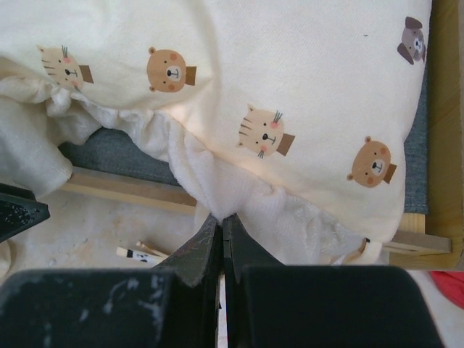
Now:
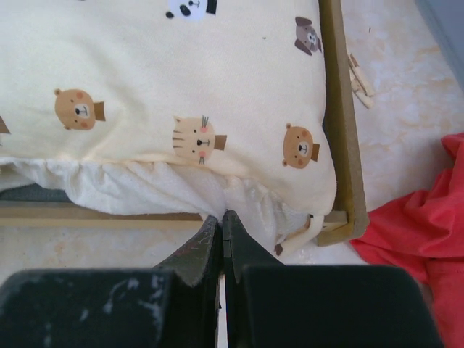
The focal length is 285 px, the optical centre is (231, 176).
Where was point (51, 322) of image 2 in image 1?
on the gripper
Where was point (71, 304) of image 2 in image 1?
on the gripper
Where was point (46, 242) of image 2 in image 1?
[105, 214]
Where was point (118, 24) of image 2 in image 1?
out of view
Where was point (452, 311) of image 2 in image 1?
out of view
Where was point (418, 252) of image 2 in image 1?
out of view
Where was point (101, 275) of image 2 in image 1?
on the gripper
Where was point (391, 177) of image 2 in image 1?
out of view
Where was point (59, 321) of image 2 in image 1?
on the gripper
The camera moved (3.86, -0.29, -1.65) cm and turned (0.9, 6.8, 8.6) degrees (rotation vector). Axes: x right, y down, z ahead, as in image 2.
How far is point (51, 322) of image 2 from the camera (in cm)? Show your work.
In image 1: it moves with the camera, so can't triangulate
Depth by eye ≈ 3.0 cm
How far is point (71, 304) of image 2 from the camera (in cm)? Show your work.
In image 1: it moves with the camera, so can't triangulate
Depth by eye ≈ 3.1 cm
